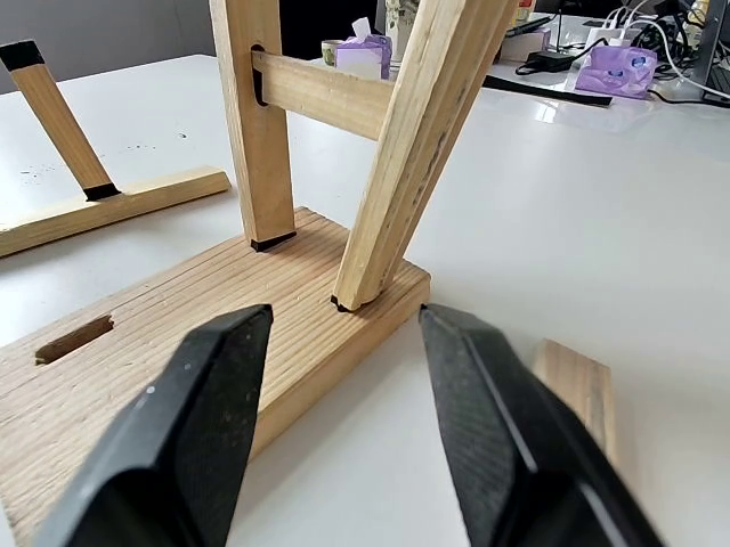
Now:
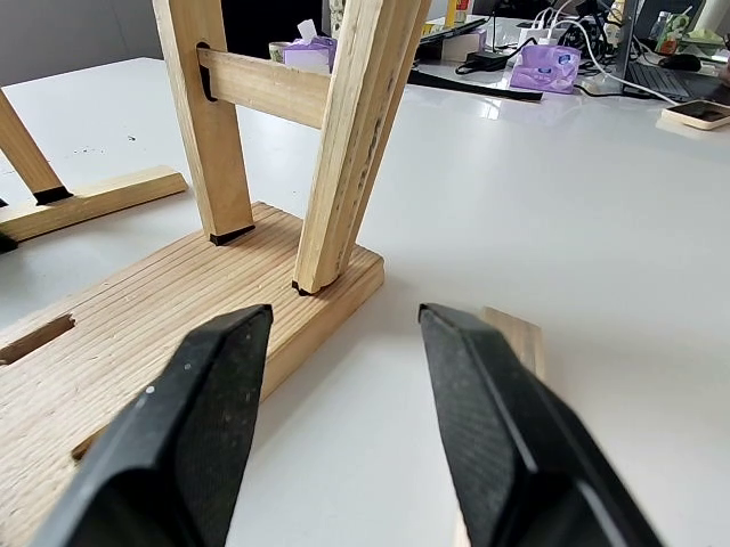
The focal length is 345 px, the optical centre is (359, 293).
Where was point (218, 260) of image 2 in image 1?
[257, 267]
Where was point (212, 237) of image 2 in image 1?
[253, 243]
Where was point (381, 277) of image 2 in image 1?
[426, 295]
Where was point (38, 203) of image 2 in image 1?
[87, 199]
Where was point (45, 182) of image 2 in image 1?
[94, 179]
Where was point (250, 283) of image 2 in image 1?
[288, 294]
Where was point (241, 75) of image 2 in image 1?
[294, 81]
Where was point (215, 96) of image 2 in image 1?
[266, 101]
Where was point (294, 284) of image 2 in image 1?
[334, 299]
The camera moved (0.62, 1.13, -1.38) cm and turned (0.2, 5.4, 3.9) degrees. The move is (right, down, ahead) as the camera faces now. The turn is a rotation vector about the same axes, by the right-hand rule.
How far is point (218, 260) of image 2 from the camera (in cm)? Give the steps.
Match in image 1: (257, 267)
Lens distortion: small
With the camera's turn undone = (257, 267) rotated by (-0.2, -5.4, -3.9) degrees = (219, 276)
Disparity in y = 276 - 260 = 16 px
Pixels from centre = 276 - 293 = -17 px
Depth = (focal length × move down - pixels from centre × move ahead) / disparity = (345 × 1.13 - (-17) × (-1.38)) / 16 = (389.85 - 23.46) / 16 = 366.39 / 16 = 22.9 cm
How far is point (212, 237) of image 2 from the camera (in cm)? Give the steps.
Match in image 1: (253, 243)
Lens distortion: small
With the camera's turn undone = (253, 243) rotated by (-0.2, -5.4, -3.9) degrees = (213, 251)
Disparity in y = 251 - 237 = 14 px
Pixels from centre = 251 - 293 = -42 px
Depth = (focal length × move down - pixels from centre × move ahead) / disparity = (345 × 1.13 - (-42) × (-1.38)) / 14 = (389.85 - 57.96) / 14 = 331.89 / 14 = 23.7 cm
